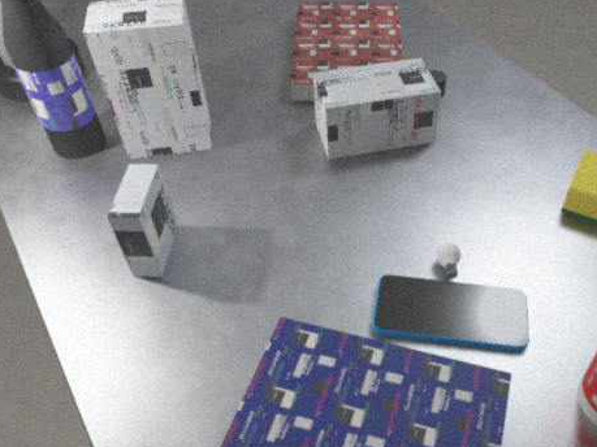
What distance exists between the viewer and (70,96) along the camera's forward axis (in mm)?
709

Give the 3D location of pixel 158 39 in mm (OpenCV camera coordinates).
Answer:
(-140, -186, 652)

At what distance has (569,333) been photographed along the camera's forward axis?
536 millimetres

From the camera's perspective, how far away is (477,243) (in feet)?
2.037

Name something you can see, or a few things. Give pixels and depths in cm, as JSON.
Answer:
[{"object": "box", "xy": [150, 74], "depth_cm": 67.9}, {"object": "phone", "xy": [451, 312], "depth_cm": 55.3}]

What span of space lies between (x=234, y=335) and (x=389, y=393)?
6.85 inches

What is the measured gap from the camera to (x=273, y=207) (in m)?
0.680

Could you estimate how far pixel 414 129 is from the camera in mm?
721

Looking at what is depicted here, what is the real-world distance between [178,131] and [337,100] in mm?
189

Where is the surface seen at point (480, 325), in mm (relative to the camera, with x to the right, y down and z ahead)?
(167, 93, 540)

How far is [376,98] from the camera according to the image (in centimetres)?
68.6

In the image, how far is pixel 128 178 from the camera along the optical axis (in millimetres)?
599

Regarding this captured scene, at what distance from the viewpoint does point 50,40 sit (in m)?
0.666
